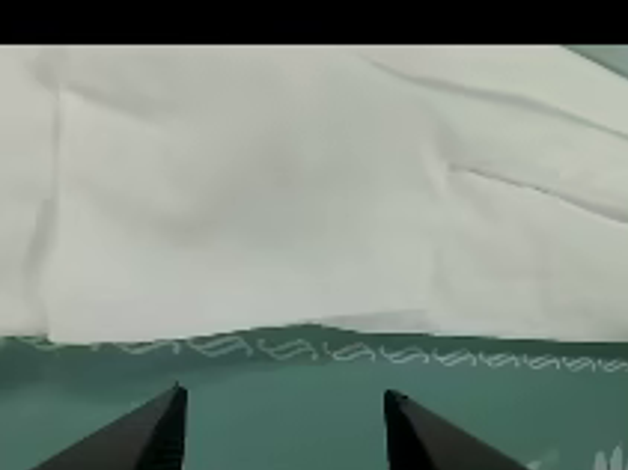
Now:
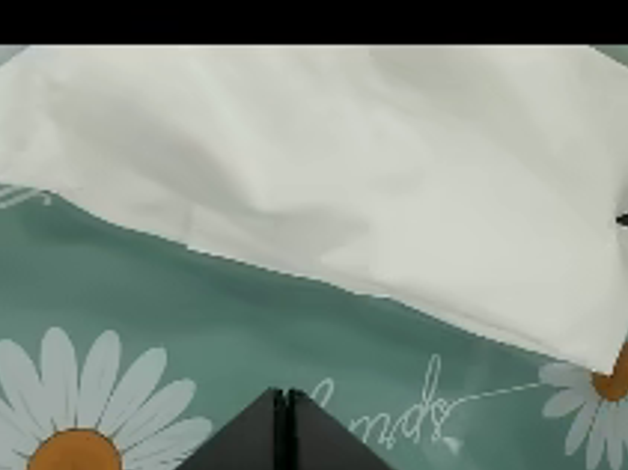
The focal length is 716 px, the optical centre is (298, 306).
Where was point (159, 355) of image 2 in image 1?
out of view
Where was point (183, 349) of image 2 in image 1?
out of view
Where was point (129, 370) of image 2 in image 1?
out of view
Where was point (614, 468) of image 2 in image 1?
out of view
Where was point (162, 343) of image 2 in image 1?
out of view
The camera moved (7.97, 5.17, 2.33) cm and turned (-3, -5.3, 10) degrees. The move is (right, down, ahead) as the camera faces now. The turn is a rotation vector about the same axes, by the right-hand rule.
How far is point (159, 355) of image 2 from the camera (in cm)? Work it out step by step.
Match in image 1: out of view, so can't triangulate
Estimated depth ≈ 30.6 cm
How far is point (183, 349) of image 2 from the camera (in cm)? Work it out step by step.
Match in image 1: out of view, so can't triangulate
Estimated depth ≈ 31.1 cm
